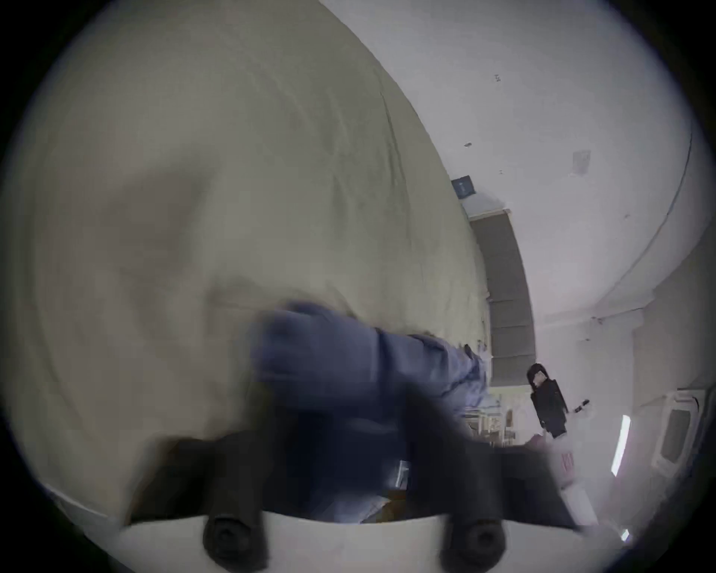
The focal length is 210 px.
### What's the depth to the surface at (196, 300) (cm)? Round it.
7 cm

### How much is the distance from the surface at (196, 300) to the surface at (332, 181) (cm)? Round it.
13 cm

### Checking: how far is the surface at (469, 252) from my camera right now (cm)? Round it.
84 cm

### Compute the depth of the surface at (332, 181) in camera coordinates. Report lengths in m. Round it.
0.16 m

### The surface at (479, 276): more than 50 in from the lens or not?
No

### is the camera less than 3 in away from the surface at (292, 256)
No

